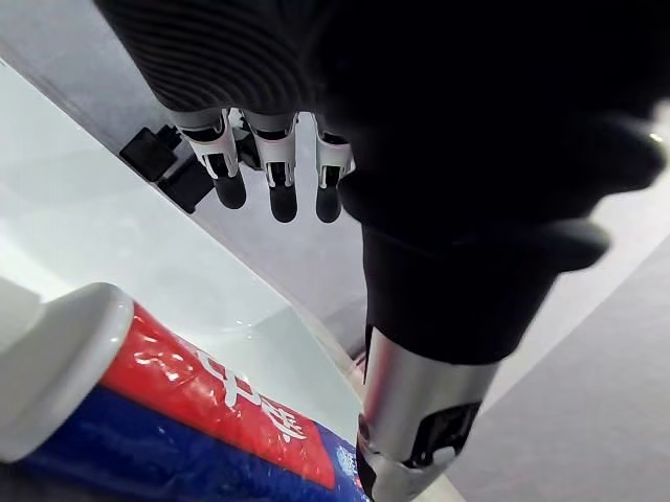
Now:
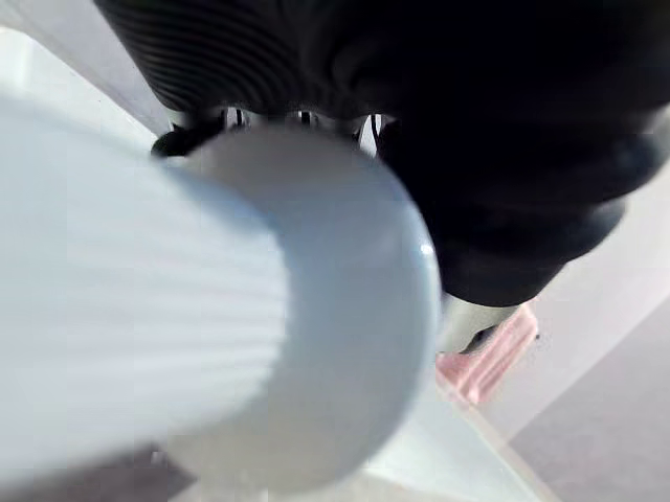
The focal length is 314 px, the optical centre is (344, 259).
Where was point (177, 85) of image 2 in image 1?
on the gripper
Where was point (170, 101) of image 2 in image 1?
on the gripper
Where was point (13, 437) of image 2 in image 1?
out of view
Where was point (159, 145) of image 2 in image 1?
on the gripper
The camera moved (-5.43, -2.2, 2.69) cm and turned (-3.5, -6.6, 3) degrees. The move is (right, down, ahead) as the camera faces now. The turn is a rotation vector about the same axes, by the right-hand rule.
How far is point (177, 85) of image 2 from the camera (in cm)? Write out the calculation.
Match in image 1: it moves with the camera, so can't triangulate
Depth ≈ 6.2 cm
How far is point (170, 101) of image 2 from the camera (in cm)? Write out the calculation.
Match in image 1: it moves with the camera, so can't triangulate
Depth ≈ 6.8 cm
